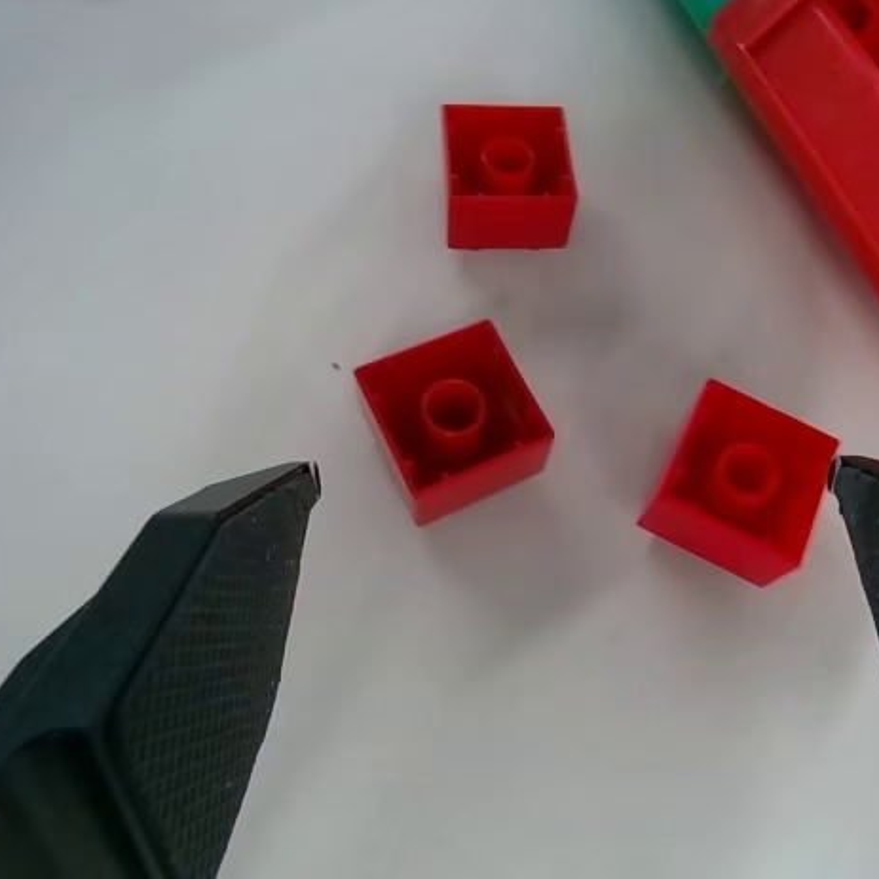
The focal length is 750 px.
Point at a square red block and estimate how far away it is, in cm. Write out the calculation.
Pixel: (747, 479)
Opposite edges: (711, 560), (782, 415)
Span in pixels = √((782 − 711)² + (560 − 415)²) = 161 px
Actual span ≈ 3.4 cm
Distance = focal length × actual span ÷ span in pixels = 750 × 3.4 ÷ 161 = 15.8 cm
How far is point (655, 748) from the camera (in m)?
0.14
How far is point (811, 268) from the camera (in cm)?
19.6
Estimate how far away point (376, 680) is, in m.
0.14
